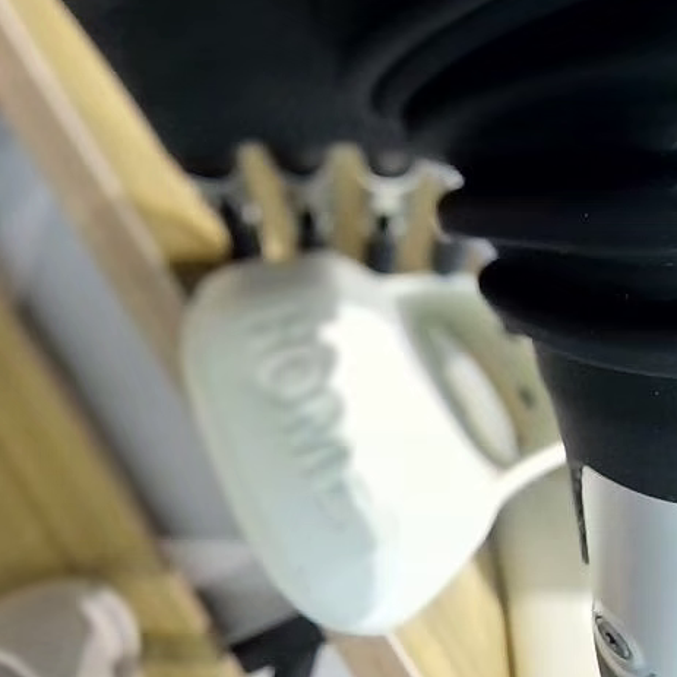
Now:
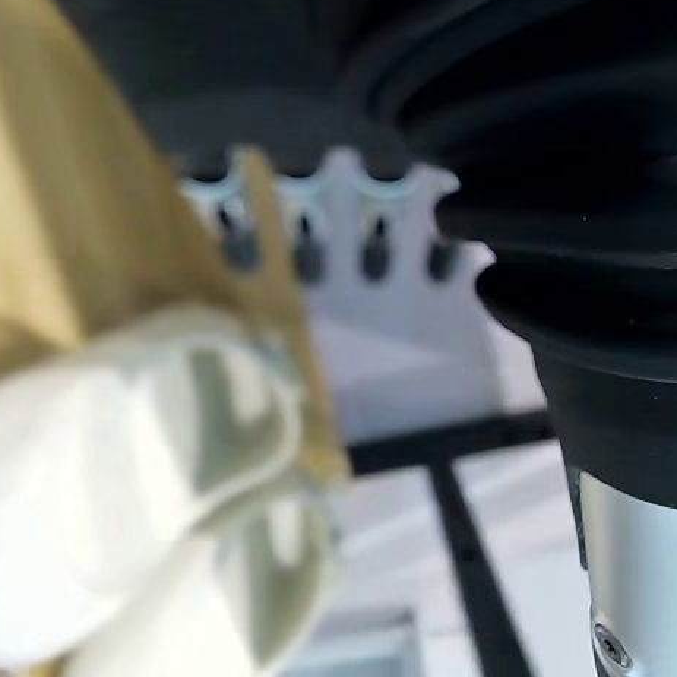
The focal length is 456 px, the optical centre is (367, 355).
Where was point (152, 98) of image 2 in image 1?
on the gripper
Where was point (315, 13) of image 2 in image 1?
on the gripper
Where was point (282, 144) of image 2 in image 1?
on the gripper
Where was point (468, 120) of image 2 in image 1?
on the gripper
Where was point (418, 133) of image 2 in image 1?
on the gripper
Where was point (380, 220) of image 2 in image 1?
on the gripper
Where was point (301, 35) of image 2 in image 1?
on the gripper
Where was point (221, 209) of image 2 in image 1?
on the gripper
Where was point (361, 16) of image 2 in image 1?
on the gripper
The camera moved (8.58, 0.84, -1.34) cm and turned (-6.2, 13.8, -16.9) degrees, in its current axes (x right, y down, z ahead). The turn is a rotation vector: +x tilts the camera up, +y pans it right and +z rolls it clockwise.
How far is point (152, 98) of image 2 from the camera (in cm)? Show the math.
In image 1: it moves with the camera, so can't triangulate
Depth by eye ≈ 8.6 cm
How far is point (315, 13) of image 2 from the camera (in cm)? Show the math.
In image 1: it moves with the camera, so can't triangulate
Depth by eye ≈ 6.4 cm
